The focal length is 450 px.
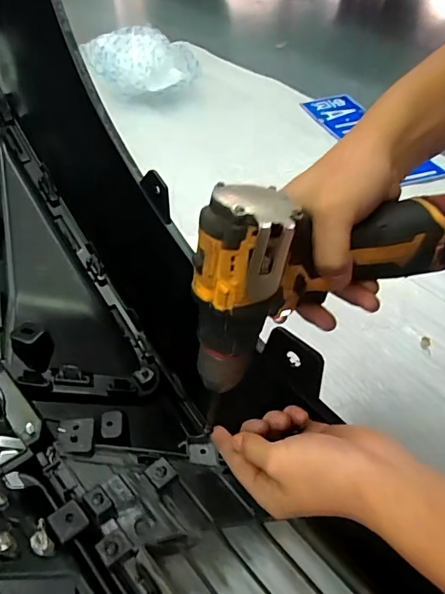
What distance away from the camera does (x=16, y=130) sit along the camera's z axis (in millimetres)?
495

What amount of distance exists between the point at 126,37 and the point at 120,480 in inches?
45.61

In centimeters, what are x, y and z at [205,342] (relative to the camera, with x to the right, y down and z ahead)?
(-1.3, 3.3, 32.7)

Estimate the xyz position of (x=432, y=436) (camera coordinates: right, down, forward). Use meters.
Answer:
(0.232, 0.154, 0.503)

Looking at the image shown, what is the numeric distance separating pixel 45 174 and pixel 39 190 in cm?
1.8

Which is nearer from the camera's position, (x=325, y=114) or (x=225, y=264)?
(x=225, y=264)

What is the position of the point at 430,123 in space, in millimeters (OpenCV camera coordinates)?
(147, -122, 326)

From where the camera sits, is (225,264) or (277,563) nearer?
(225,264)

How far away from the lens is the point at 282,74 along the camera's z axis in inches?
64.75

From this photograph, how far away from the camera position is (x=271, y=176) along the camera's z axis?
1.082 meters

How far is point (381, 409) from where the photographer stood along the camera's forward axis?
525 millimetres

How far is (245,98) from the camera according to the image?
4.110 ft

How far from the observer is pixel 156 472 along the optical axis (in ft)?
1.204

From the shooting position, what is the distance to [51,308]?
459 millimetres

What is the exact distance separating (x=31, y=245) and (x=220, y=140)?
29.46 inches

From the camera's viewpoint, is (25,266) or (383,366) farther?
(383,366)

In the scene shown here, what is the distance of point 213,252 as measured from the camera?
11.12 inches

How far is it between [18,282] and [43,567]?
0.870 ft

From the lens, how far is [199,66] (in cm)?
122.5

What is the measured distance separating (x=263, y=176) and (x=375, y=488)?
892 mm

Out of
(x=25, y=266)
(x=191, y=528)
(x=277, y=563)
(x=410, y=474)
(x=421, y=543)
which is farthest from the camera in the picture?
(x=25, y=266)

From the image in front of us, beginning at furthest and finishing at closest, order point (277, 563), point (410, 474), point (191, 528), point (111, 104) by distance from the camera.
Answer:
point (111, 104) > point (277, 563) > point (191, 528) > point (410, 474)

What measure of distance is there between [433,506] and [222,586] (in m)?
0.221
